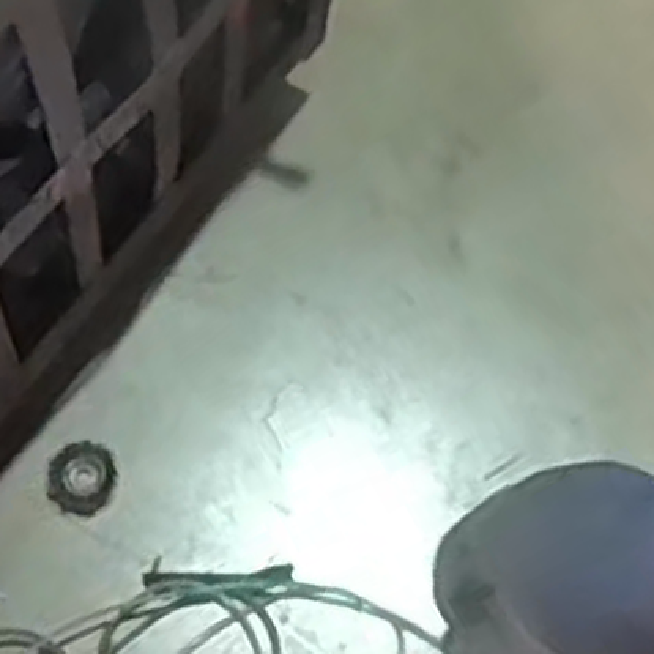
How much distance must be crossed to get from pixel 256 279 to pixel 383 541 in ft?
1.080

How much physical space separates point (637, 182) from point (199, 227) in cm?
53.4

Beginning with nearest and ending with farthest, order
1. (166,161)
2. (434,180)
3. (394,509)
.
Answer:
1. (166,161)
2. (394,509)
3. (434,180)

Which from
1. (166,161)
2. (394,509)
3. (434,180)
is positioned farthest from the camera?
(434,180)

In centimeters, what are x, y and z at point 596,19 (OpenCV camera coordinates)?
(34.5, -39.7, 161.6)

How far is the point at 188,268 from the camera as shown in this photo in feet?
4.721

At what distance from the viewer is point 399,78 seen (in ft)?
5.090

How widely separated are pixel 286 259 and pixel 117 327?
0.218m

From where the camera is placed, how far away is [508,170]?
1533 mm

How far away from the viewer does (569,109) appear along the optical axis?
156.7 centimetres

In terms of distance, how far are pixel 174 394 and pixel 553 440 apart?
425 millimetres

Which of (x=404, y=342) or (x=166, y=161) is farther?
(x=404, y=342)

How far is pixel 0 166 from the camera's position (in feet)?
3.319

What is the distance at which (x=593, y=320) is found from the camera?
4.899 ft

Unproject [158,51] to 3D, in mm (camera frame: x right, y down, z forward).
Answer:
(-152, -249, 1098)

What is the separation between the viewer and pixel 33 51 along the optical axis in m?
0.918

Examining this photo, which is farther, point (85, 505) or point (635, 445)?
point (635, 445)

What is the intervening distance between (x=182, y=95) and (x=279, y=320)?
1.114 feet

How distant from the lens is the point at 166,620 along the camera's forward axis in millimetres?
1280

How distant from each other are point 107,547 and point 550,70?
2.635 ft

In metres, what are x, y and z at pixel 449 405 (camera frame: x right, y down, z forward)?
(0.137, 0.088, 1.433)

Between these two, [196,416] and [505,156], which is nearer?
[196,416]

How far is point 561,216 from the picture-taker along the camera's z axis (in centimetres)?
152.5
